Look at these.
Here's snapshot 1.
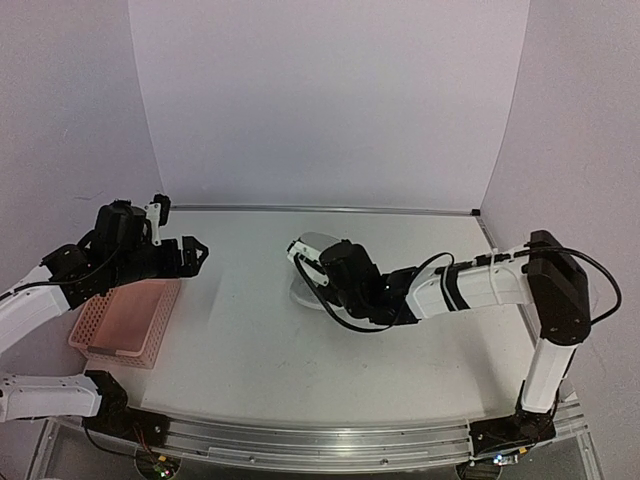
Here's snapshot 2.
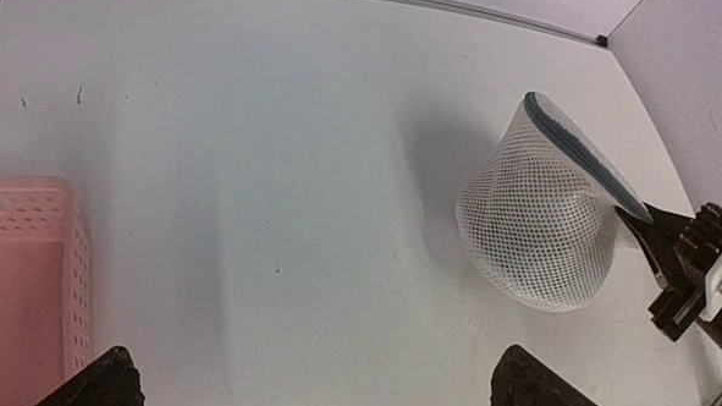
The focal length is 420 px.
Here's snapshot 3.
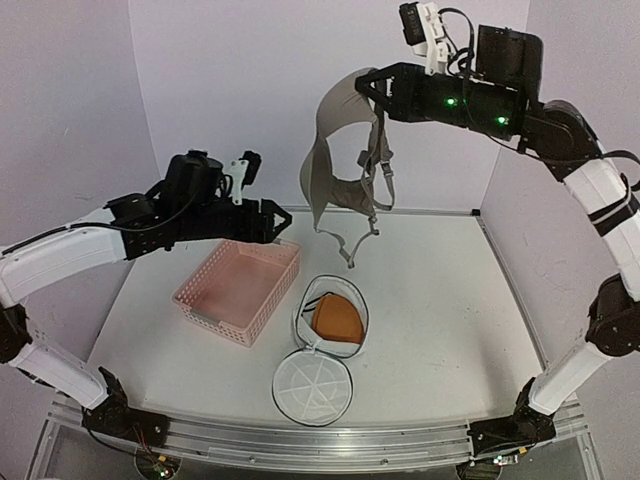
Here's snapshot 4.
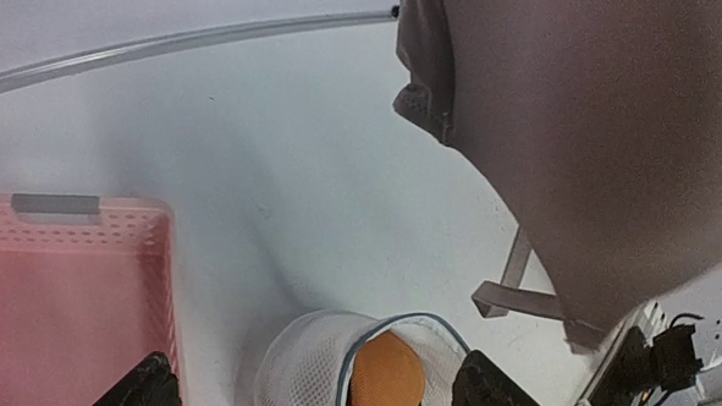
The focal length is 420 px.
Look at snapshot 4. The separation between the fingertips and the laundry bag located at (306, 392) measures 18.9 centimeters.
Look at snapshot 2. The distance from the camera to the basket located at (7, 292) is 26.2 centimeters.
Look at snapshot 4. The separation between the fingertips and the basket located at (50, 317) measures 33.8 centimeters.
